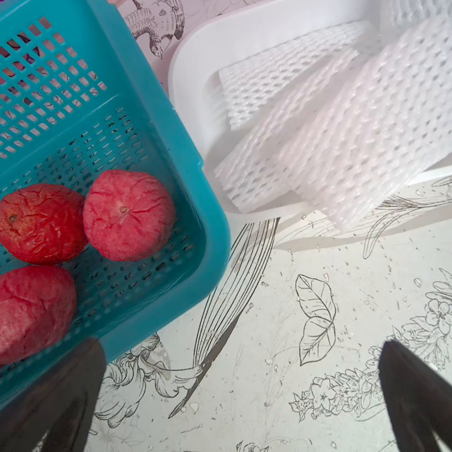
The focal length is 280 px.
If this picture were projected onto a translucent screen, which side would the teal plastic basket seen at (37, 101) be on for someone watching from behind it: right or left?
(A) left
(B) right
(B) right
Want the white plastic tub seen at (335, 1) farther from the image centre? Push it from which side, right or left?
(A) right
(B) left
(B) left
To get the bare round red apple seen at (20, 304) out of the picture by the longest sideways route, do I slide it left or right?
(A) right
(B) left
(A) right
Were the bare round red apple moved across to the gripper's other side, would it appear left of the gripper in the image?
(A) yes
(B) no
(B) no
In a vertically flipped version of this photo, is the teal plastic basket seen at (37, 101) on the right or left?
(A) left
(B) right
(A) left
